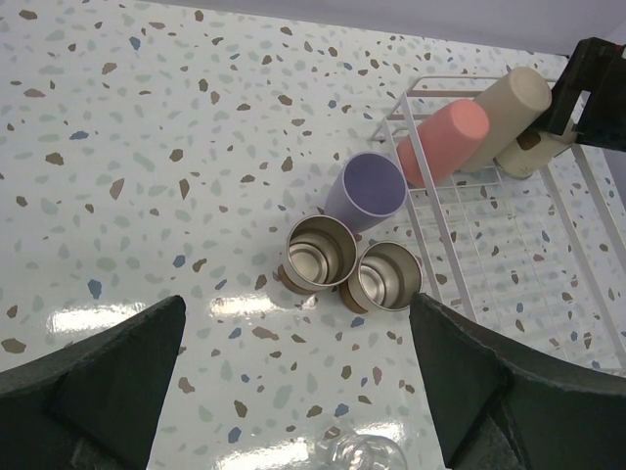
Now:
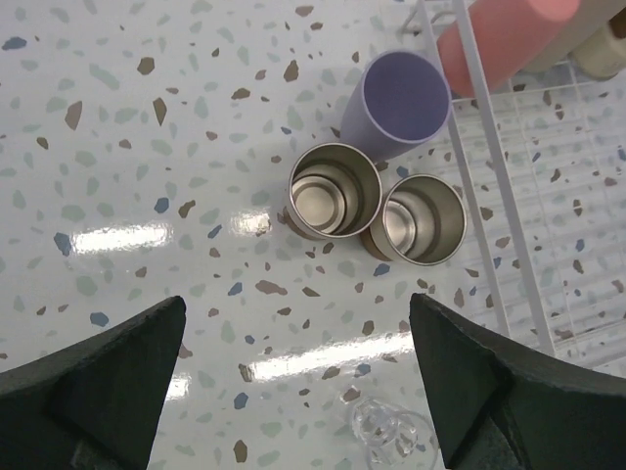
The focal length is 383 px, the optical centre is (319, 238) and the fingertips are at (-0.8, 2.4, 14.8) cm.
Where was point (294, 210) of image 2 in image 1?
[289, 264]
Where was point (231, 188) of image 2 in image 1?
[236, 250]
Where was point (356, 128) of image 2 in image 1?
[337, 207]
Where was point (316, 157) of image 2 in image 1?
[306, 226]
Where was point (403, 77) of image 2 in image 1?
[372, 171]
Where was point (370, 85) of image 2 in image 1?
[348, 175]
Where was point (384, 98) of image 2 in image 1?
[359, 185]
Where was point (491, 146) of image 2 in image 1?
[439, 224]
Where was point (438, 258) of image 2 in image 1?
[405, 305]
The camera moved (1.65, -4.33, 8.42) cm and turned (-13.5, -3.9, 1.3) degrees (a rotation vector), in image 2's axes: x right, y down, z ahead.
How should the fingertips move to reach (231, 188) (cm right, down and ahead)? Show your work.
In image 1: (236, 250)
Lens distortion: small
With the camera's turn undone = (236, 250) rotated by (13.5, 3.9, -1.3) degrees = (261, 161)
Parallax in x = 261 − 231 = 30 px
Pixels from centre = 261 − 319 = -58 px
Depth = (focal length × move right − pixels from centre × move ahead) / parallax = (383 × 1.65 − (-58) × 8.42) / 30 = (631.95 − (-488.36)) / 30 = 1120.31 / 30 = 37.3 cm
Right of the camera = (x − centre x) × depth / focal length = (231 − 319) × 37.3 / 383 = -8.6 cm
Down from the camera = (y − centre y) × depth / focal length = (188 − 238) × 37.3 / 383 = -4.9 cm
Offset = (right, down, depth) − fingertips = (-8.6, -4.9, 37.3) − (-0.8, 2.4, 14.8) = (-7.8, -7.3, 22.5) cm
Between the fingers? no
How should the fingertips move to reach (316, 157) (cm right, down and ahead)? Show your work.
In image 1: (306, 226)
Lens distortion: small
With the camera's turn undone = (306, 226) rotated by (13.5, 3.9, -1.3) degrees = (331, 133)
Parallax in y = 133 − 157 = -24 px
Pixels from centre = 133 − 238 = -105 px
Depth = (focal length × move down − pixels from centre × move ahead) / parallax = (383 × (-4.33) − (-105) × 8.42) / (-24) = (-1658.39 − (-884.1)) / (-24) = -774.29 / (-24) = 32.3 cm
Right of the camera = (x − centre x) × depth / focal length = (316 − 319) × 32.3 / 383 = -0.3 cm
Down from the camera = (y − centre y) × depth / focal length = (157 − 238) × 32.3 / 383 = -6.8 cm
Offset = (right, down, depth) − fingertips = (-0.3, -6.8, 32.3) − (-0.8, 2.4, 14.8) = (0.5, -9.2, 17.5) cm
Between the fingers? no
